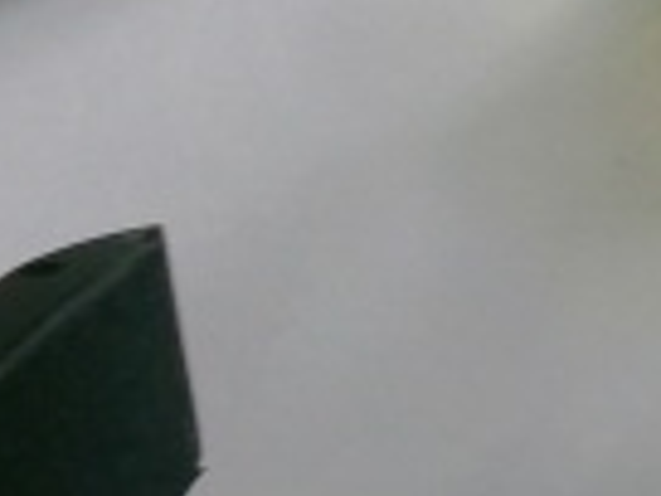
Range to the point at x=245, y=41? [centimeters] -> Approx. 18.6 cm
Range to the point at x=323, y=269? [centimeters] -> Approx. 15.9 cm
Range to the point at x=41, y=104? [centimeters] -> Approx. 18.6 cm
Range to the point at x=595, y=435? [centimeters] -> Approx. 13.7 cm
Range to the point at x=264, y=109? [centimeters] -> Approx. 17.8 cm
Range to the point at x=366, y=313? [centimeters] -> Approx. 15.4 cm
